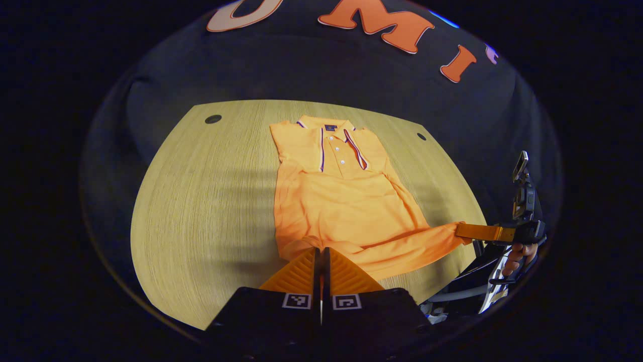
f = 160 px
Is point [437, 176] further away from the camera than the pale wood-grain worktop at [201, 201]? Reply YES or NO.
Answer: YES
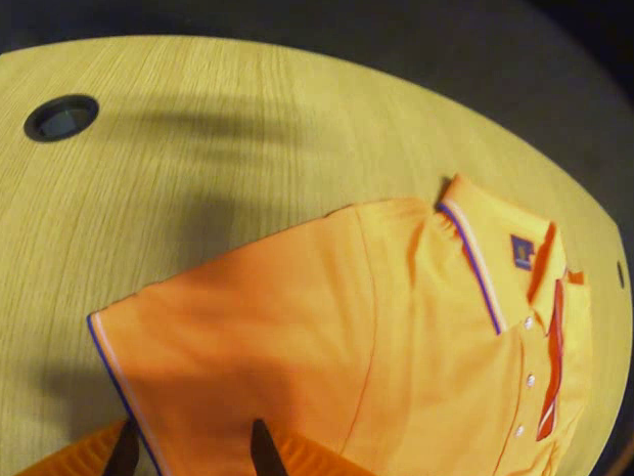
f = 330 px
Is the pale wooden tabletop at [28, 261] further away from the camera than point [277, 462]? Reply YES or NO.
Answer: YES
